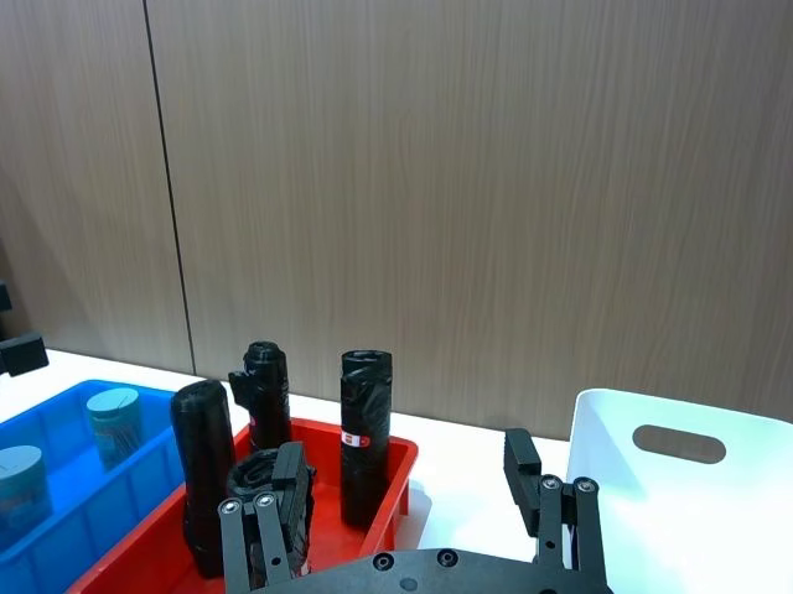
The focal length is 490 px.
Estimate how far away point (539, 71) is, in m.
0.481
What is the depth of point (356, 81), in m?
0.542
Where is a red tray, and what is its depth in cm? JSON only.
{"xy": [150, 562], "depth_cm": 36.4}
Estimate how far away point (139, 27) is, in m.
0.597
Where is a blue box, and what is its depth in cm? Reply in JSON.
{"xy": [100, 504], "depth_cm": 40.4}
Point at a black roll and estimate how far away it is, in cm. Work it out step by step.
Pixel: (364, 368)
Edge pixels: (366, 350), (366, 526)
Size in the image = 526 − 350 = 176 px
Real size ≈ 16.4 cm
Depth = focal length × real size / size in the image = 490 × 16.4 / 176 = 45.7 cm
